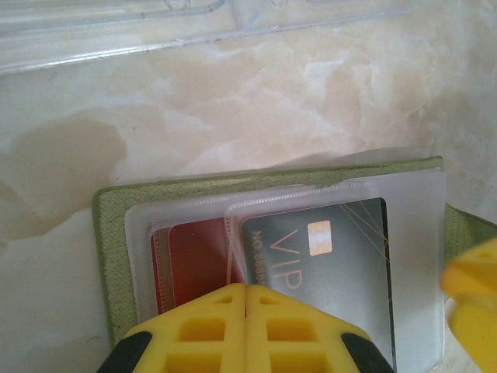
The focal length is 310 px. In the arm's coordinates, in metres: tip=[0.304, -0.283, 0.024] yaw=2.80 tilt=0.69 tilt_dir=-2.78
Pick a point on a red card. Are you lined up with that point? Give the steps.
Red card: at (194, 256)
Going straight down, the gripper lands at: (229, 289)
Error right in the image ≈ -0.015 m
Error up in the image ≈ 0.015 m
Image right, in the arm's axes = (cos(yaw), sin(yaw)) = (cos(2.80), sin(2.80)) = (-0.942, 0.335)
Image up, in the arm's axes = (-sin(yaw), cos(yaw)) = (-0.335, -0.942)
Move = error right · image right + error up · image up = -0.015 · (-0.942, 0.335) + 0.015 · (-0.335, -0.942) = (0.009, -0.019) m
New position = tip + move = (0.304, -0.283) + (0.009, -0.019) = (0.313, -0.302) m
Distance to move = √(0.009² + (-0.019)²) = 0.021 m
Lined up (within 0.02 m)? 0.021 ≥ 0.02, so no
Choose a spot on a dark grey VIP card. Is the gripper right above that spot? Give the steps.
Dark grey VIP card: at (327, 256)
Going straight down, the gripper lands at: (229, 289)
Error right in the image ≈ 0.035 m
Error up in the image ≈ 0.009 m
Image right, in the arm's axes = (cos(yaw), sin(yaw)) = (cos(2.80), sin(2.80)) = (-0.942, 0.335)
Image up, in the arm's axes = (-sin(yaw), cos(yaw)) = (-0.335, -0.942)
Move = error right · image right + error up · image up = 0.035 · (-0.942, 0.335) + 0.009 · (-0.335, -0.942) = (-0.036, 0.003) m
New position = tip + move = (0.304, -0.283) + (-0.036, 0.003) = (0.268, -0.280) m
Distance to move = √((-0.036)² + 0.003²) = 0.036 m
Lined up (within 0.02 m)? 0.036 ≥ 0.02, so no
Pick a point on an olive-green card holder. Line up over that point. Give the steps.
Olive-green card holder: at (107, 233)
Going straight down, the gripper lands at: (229, 289)
Error right in the image ≈ -0.038 m
Error up in the image ≈ 0.023 m
Image right, in the arm's axes = (cos(yaw), sin(yaw)) = (cos(2.80), sin(2.80)) = (-0.942, 0.335)
Image up, in the arm's axes = (-sin(yaw), cos(yaw)) = (-0.335, -0.942)
Move = error right · image right + error up · image up = -0.038 · (-0.942, 0.335) + 0.023 · (-0.335, -0.942) = (0.028, -0.034) m
New position = tip + move = (0.304, -0.283) + (0.028, -0.034) = (0.332, -0.317) m
Distance to move = √(0.028² + (-0.034)²) = 0.044 m
Already lined up (within 0.02 m)? 0.044 ≥ 0.02, so no
